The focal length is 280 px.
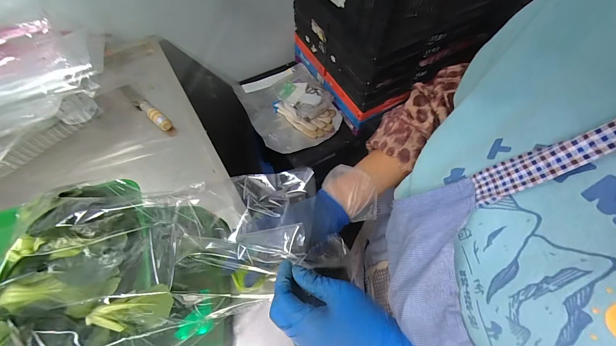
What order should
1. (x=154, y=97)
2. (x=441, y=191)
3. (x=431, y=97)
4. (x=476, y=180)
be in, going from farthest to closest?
(x=154, y=97), (x=431, y=97), (x=441, y=191), (x=476, y=180)

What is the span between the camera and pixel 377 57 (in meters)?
0.632

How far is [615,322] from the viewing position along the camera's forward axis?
0.456ft

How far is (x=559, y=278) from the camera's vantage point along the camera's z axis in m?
0.162

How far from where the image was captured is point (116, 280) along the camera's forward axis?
0.335 m

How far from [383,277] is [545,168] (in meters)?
0.255

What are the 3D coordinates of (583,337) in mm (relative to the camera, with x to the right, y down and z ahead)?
(145, 87, 149)

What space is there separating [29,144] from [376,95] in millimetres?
747

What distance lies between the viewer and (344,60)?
749mm

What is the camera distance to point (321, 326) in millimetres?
236

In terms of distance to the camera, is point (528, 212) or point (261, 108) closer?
point (528, 212)

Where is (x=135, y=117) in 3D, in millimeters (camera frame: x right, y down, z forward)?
(-401, -128, 656)

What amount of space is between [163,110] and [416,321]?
614mm

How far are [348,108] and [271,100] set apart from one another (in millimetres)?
252

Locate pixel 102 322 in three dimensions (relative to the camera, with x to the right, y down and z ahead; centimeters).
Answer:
(-22.8, 16.6, 31.3)

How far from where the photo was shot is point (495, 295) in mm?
190

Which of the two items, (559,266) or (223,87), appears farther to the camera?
(223,87)

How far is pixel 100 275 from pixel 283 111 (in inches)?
27.21

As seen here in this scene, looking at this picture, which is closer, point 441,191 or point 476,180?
point 476,180

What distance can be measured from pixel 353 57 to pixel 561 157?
0.603m

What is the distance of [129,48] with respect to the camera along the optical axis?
0.666 metres

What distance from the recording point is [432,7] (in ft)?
1.971

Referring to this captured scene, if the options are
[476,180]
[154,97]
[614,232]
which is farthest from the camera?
[154,97]
